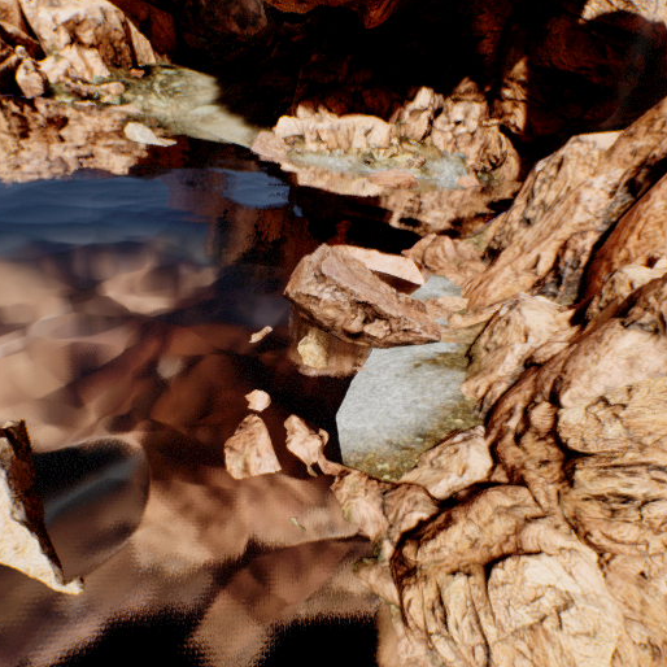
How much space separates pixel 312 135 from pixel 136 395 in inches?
1379

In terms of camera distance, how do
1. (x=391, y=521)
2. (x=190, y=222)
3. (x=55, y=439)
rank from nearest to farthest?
(x=391, y=521) → (x=55, y=439) → (x=190, y=222)

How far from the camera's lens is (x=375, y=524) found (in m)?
8.09

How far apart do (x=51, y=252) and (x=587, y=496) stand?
18030mm

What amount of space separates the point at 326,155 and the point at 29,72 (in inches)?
1141

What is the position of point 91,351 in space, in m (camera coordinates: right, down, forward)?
(-6.70, 0.51, 11.20)

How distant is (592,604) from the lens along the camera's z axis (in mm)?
5552

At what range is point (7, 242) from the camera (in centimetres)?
1557

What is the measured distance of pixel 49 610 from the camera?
593 centimetres

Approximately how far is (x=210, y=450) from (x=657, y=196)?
1224 cm

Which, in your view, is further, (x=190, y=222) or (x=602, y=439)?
(x=190, y=222)

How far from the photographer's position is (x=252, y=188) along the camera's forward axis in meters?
27.5

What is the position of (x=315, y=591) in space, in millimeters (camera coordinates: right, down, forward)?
(-313, 4529, 6938)

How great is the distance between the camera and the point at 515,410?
8909 mm

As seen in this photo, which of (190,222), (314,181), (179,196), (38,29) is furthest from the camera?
(38,29)

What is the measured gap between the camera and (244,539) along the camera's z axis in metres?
7.49

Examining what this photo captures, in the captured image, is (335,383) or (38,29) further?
(38,29)

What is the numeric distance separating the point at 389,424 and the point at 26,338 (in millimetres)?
10189

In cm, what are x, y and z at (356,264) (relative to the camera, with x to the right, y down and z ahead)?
(82, -254, 1588)

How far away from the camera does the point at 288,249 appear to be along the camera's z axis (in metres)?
19.9

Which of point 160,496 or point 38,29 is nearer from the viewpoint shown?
point 160,496

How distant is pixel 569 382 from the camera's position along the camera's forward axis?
7.78 metres

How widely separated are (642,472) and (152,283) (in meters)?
14.6
